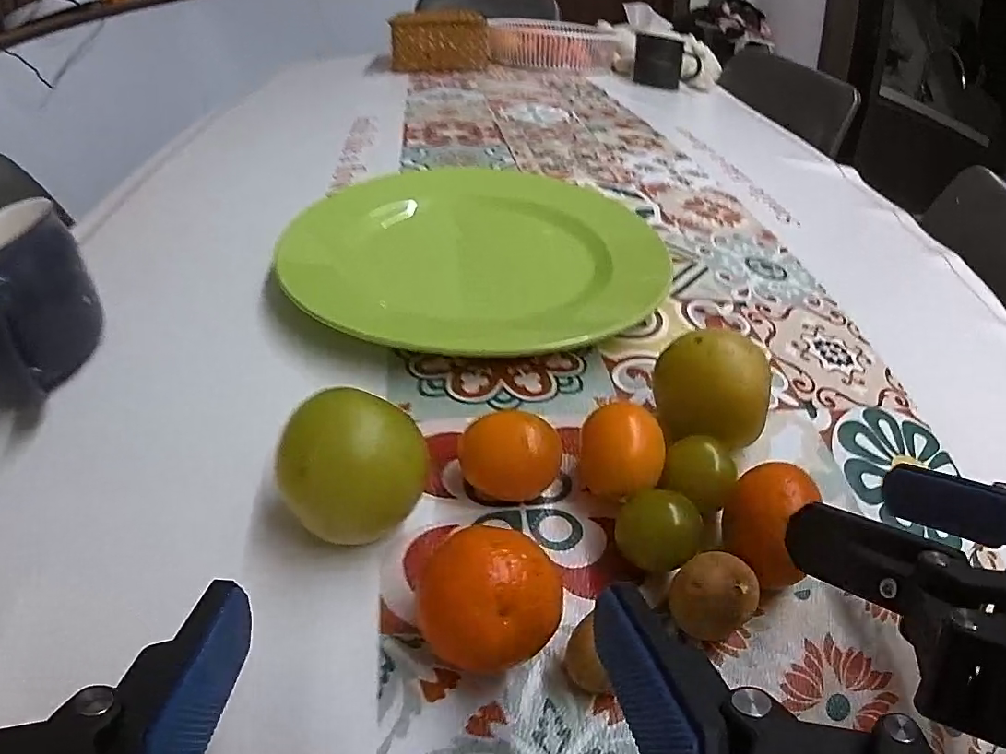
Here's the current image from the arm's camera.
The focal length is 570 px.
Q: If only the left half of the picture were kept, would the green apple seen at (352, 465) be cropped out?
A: No
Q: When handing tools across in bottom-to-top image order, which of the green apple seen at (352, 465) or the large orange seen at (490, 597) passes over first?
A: The large orange
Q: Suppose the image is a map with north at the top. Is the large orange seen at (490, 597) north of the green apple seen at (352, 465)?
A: No
